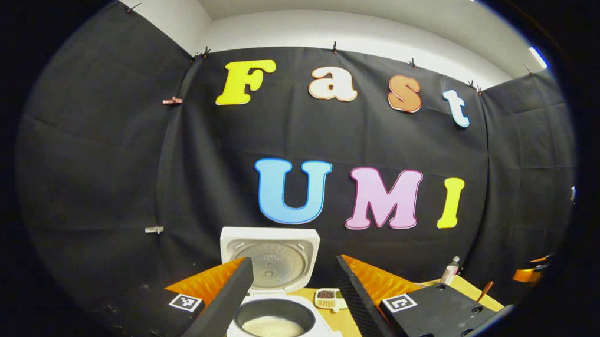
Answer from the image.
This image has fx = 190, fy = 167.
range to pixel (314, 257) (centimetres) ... 43.4
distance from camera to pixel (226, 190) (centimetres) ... 79.9
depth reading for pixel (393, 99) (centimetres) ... 79.1
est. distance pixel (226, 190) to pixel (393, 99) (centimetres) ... 93.7
